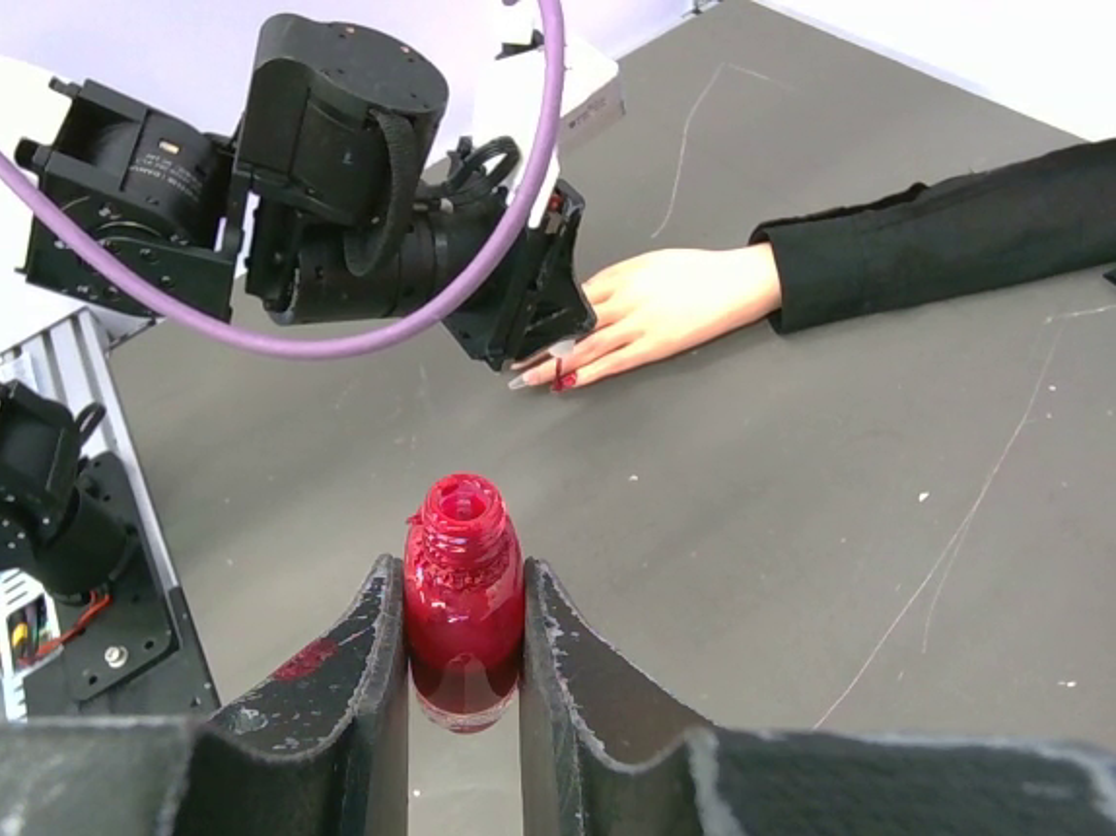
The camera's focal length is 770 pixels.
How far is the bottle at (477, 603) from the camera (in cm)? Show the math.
Actual size ≈ 1.9 cm
Endpoints: (405, 603), (523, 603)
Size in the image = 523 − 405 = 118 px
Distance = focal length × actual size ÷ size in the image = 770 × 1.9 ÷ 118 = 12.4 cm
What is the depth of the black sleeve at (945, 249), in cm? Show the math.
Actual size ≈ 7.4 cm
Endpoints: (931, 185), (957, 297)
Size in the image = √((957 − 931)² + (297 − 185)²) = 115 px
Distance = focal length × actual size ÷ size in the image = 770 × 7.4 ÷ 115 = 49.5 cm
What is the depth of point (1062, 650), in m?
0.362
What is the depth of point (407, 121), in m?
0.273
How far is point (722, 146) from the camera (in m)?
0.635
